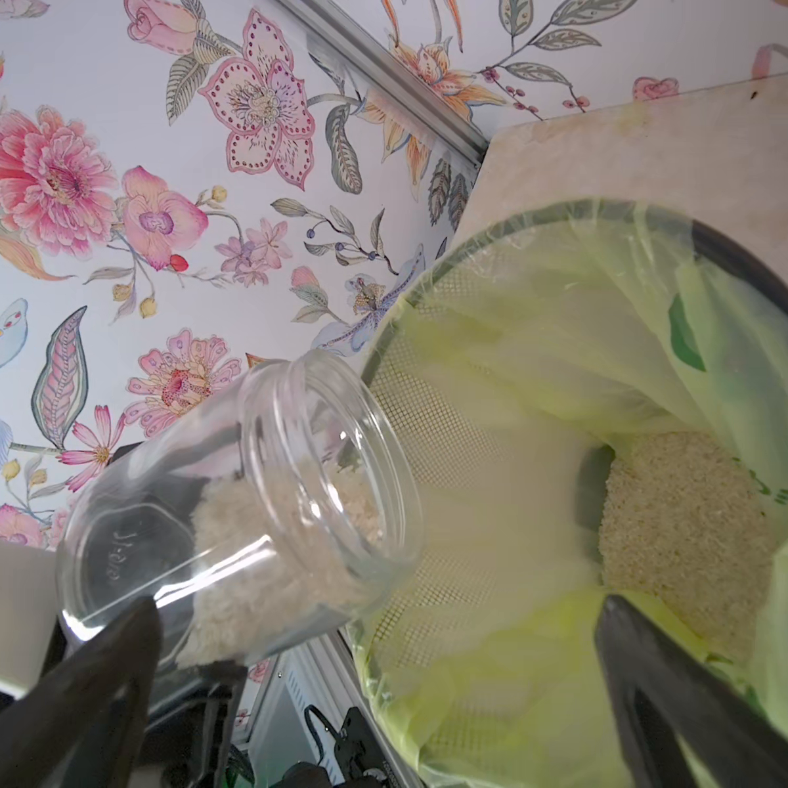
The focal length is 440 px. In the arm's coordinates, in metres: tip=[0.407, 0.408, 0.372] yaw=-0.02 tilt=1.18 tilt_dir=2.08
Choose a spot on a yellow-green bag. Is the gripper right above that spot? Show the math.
Yellow-green bag: pixel (577, 335)
Going straight down, the gripper lands at: (787, 624)
Offset right in the picture ≈ -0.011 m
Offset up in the picture ≈ 0.135 m
Picture right, in the arm's axes = (cos(yaw), sin(yaw)) = (cos(-0.02), sin(-0.02)) = (1.000, -0.020)
Picture up, in the arm's axes = (-sin(yaw), cos(yaw)) = (0.020, 1.000)
Move = offset right × picture right + offset up × picture up = -0.011 × (1.000, -0.020) + 0.135 × (0.020, 1.000) = (-0.008, 0.135) m
New position = tip + move = (0.407, 0.408) + (-0.008, 0.135) = (0.399, 0.543) m
Distance to move = √((-0.008)² + 0.135²) = 0.135 m
Lined up (within 0.02 m)? 0.135 ≥ 0.02, so no
